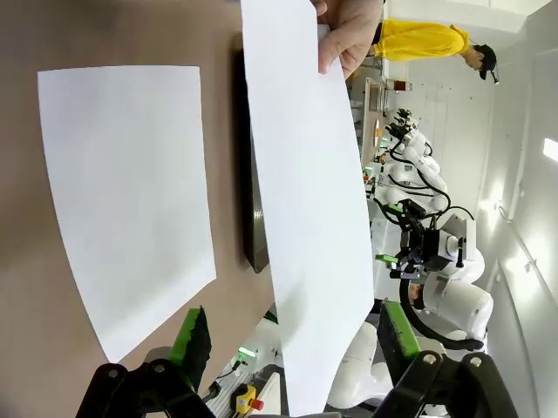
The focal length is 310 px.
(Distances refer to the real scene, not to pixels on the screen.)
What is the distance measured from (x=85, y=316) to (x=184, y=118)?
242 mm

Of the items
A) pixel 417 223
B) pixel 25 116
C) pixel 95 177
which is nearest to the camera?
pixel 25 116

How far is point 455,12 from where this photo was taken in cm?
243.4

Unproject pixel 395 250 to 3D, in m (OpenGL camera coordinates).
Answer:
(0.937, -0.226, -2.511)

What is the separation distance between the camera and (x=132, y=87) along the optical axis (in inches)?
10.26

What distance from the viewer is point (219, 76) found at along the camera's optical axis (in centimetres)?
39.0

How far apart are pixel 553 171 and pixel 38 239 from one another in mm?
2889

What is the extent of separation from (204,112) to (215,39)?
0.345 ft

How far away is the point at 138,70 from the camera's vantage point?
0.261 metres

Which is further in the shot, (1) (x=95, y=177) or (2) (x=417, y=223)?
(2) (x=417, y=223)

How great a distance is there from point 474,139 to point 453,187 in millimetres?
808

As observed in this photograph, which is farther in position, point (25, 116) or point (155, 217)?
point (155, 217)

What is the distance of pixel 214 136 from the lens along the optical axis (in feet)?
1.336

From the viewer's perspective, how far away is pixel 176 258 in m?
0.372

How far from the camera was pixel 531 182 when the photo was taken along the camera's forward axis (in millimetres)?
2278

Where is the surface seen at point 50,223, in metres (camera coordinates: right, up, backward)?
(-0.188, 0.000, -0.204)

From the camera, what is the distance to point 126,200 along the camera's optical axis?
283 mm

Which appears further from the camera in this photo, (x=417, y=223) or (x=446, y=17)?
(x=446, y=17)

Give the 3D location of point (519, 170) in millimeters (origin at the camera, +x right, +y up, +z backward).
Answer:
(2440, 551, -2581)

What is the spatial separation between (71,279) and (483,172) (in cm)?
496.0

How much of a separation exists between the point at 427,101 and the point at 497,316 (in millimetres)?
3139

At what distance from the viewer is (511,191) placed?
284.0 cm

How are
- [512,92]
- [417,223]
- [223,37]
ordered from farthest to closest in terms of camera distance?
[512,92] → [417,223] → [223,37]
